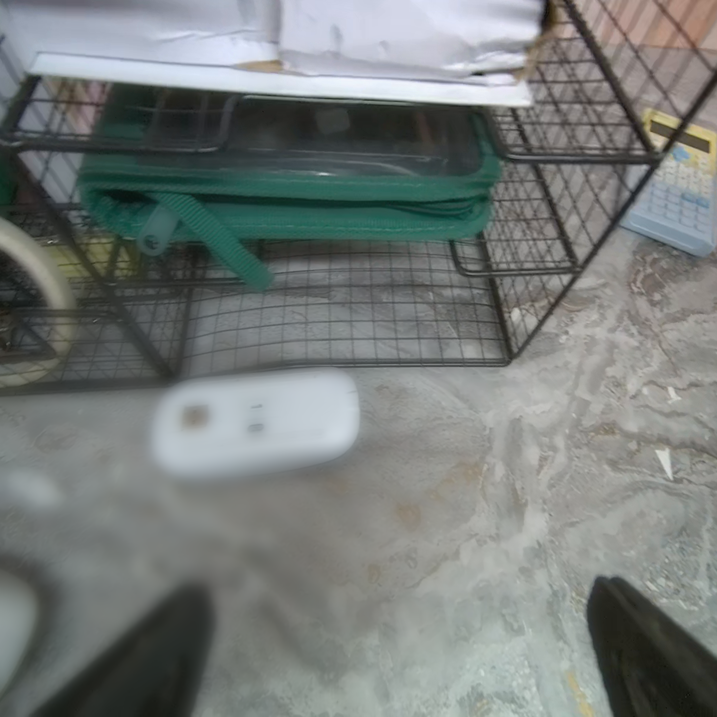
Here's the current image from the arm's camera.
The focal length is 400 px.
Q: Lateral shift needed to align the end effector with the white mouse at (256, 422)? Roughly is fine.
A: 3in to the left or so.
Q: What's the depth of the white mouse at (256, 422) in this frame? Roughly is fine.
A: 8in or so.
